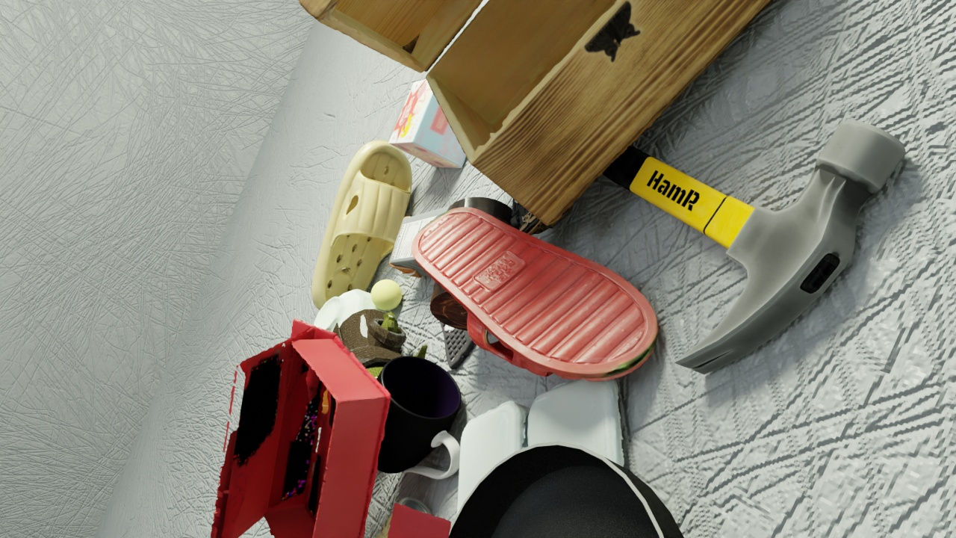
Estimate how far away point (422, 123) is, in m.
0.862
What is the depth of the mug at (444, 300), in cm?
68.1
